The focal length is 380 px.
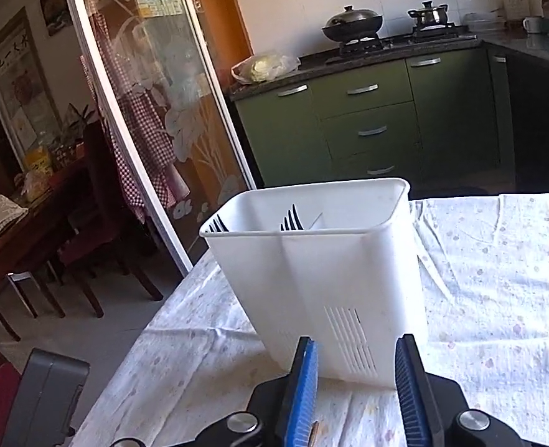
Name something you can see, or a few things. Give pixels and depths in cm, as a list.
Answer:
- white caddy [328, 270]: 23.1 cm

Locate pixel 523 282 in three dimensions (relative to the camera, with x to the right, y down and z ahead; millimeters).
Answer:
(243, 55, 317)

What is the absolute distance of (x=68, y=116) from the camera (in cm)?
253.7

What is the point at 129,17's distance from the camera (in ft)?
4.033

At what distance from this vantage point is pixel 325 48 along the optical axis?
86.01 inches

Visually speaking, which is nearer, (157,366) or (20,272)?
(157,366)

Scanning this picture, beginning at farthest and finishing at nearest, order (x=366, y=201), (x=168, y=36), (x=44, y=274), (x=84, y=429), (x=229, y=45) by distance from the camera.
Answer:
(x=44, y=274) → (x=229, y=45) → (x=168, y=36) → (x=84, y=429) → (x=366, y=201)

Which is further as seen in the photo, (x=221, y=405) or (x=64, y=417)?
(x=221, y=405)

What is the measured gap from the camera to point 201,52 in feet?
5.648

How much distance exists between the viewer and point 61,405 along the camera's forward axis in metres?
0.134

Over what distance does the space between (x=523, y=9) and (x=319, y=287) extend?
2342 mm

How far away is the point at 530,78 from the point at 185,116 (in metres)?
1.339

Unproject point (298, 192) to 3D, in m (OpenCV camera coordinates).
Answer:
(0.018, -0.023, 0.289)

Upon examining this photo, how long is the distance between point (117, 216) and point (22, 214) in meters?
0.565

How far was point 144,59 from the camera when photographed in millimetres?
1314

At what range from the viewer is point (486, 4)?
1.785 metres

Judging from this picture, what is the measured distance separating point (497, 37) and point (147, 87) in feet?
5.060

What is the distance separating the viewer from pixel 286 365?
1.091ft
